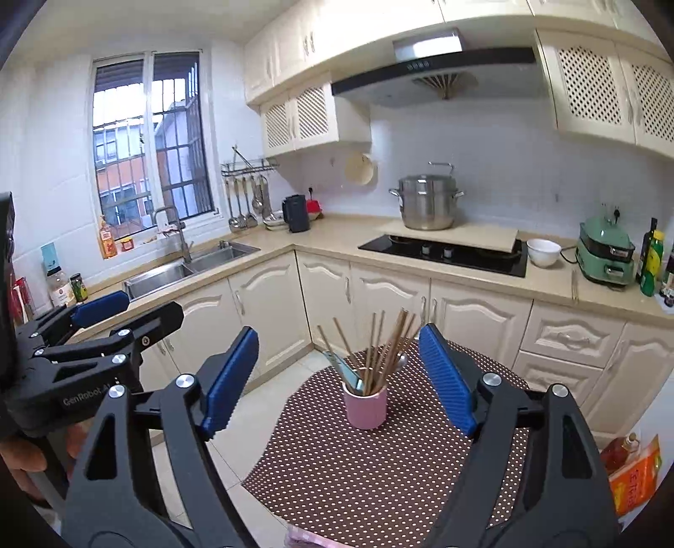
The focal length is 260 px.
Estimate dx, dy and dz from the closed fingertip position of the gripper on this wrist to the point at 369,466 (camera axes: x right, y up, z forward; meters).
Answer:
(0.054, -0.333, 0.228)

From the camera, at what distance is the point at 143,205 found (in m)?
1.334

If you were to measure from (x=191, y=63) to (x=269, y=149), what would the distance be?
1013 mm

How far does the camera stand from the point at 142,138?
120.5 cm

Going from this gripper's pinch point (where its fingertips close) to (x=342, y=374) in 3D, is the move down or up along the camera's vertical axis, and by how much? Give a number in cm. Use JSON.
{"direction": "down", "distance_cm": 17.3}

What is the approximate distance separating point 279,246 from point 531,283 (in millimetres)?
1226

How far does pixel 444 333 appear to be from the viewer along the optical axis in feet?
3.227

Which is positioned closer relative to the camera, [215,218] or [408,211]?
[408,211]

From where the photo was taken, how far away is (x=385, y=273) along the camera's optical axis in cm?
109.5

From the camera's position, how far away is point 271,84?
4.489 feet

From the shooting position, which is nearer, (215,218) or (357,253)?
(357,253)

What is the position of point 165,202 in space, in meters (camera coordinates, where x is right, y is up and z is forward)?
(-1.179, 0.393, 1.449)

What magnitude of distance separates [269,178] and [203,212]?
0.574m

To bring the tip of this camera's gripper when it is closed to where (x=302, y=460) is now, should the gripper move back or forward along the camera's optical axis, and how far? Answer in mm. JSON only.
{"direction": "forward", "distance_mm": 251}

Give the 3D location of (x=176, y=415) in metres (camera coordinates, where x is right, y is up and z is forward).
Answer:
(-0.053, -0.050, 0.061)

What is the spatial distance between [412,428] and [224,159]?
6.056 feet

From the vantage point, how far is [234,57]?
1410mm

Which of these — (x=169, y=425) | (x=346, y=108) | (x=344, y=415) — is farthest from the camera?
(x=346, y=108)

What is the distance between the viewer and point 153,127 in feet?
4.053

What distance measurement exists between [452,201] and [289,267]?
939 mm

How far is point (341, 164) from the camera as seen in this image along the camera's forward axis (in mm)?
1779

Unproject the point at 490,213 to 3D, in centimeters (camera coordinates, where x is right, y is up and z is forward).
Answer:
(81.2, 25.3, 121.6)

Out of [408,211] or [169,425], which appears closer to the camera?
[169,425]

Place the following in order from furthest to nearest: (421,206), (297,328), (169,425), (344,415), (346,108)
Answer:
(297,328) > (346,108) > (421,206) > (344,415) > (169,425)

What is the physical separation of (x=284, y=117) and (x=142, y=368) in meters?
1.718

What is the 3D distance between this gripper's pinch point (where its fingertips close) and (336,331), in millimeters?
1411

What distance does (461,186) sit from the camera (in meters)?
1.276
